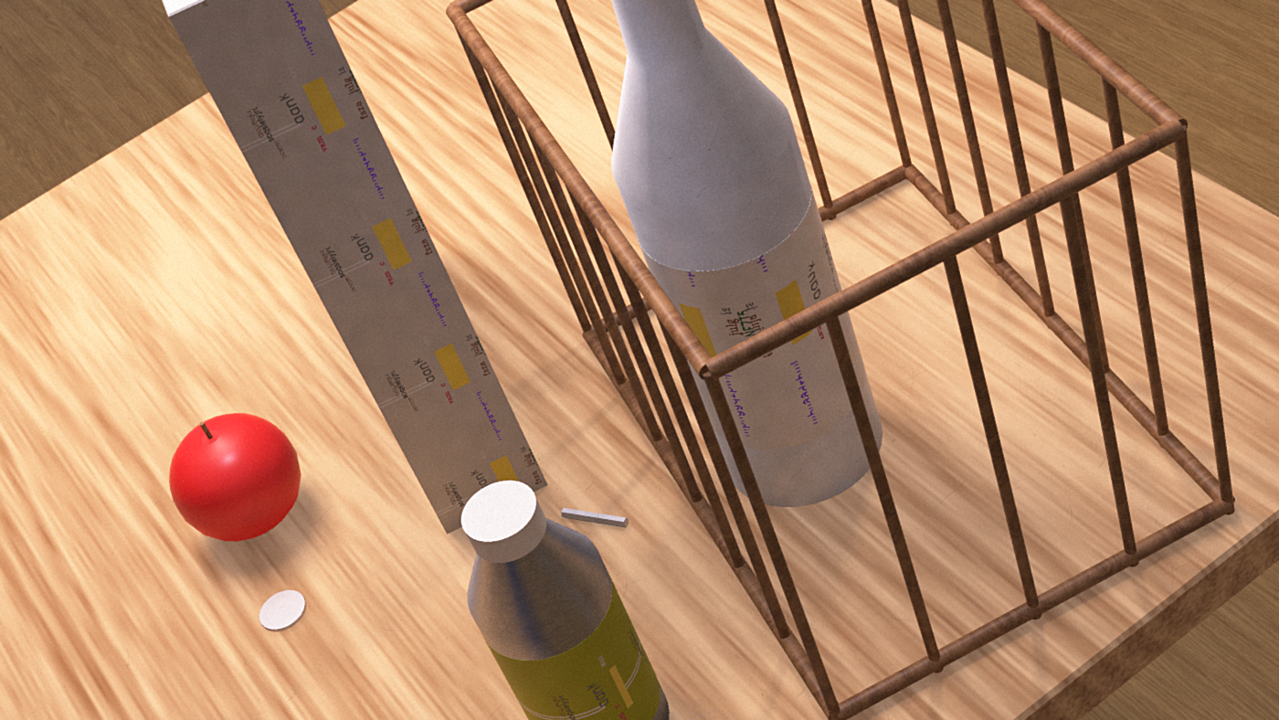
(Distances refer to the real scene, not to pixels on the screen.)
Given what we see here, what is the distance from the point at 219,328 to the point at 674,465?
0.321 meters

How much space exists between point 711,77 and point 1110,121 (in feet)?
0.501

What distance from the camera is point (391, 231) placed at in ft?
2.834

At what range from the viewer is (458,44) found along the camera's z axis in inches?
50.33

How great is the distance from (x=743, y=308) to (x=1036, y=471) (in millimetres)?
163

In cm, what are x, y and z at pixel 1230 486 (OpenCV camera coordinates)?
(24.5, 5.3, 84.6)

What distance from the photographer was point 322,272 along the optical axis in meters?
0.864

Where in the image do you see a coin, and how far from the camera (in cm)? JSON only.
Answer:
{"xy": [282, 610], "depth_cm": 97.1}

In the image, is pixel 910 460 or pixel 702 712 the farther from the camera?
pixel 910 460

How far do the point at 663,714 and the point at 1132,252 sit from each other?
271 millimetres

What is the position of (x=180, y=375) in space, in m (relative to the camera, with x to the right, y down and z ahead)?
(-0.253, 0.008, 1.123)

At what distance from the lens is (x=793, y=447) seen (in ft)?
2.955

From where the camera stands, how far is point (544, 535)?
78.3 centimetres

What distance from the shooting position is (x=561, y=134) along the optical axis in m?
1.180

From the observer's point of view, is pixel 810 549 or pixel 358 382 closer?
pixel 810 549

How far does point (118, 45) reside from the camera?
277.7 cm

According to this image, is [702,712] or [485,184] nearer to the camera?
[702,712]

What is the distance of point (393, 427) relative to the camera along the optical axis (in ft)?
3.042
